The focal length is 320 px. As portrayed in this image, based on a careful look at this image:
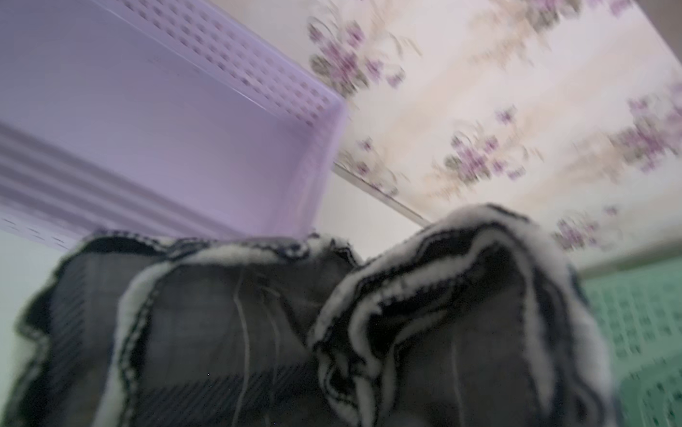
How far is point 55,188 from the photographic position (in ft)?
1.003

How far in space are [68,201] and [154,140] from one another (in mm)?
87

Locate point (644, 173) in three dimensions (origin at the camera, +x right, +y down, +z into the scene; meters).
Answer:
(0.379, -0.046, 0.358)

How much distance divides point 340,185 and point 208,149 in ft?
0.540

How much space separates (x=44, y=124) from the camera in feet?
1.044

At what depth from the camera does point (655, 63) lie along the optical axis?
27.0 centimetres

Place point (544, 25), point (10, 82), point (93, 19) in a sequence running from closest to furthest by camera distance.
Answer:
point (544, 25), point (10, 82), point (93, 19)

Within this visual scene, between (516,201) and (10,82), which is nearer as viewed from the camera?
(10,82)

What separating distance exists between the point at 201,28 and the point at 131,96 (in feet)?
0.320

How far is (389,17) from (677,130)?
33.7 cm

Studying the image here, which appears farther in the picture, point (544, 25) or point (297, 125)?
point (297, 125)

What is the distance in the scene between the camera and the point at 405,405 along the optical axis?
7.8 cm

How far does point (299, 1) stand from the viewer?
0.326 metres

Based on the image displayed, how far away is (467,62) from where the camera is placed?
320 mm

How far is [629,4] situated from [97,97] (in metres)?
0.497

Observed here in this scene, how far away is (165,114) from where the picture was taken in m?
0.369

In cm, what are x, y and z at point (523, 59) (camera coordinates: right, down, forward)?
(18.5, -14.6, 30.2)

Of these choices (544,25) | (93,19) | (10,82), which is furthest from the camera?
(93,19)

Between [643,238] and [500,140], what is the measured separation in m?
0.295

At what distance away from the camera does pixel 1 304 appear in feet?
0.873

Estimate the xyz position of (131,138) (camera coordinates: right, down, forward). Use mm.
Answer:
(-203, -70, 346)

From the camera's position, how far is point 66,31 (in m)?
0.351

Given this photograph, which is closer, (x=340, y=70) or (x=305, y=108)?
(x=340, y=70)
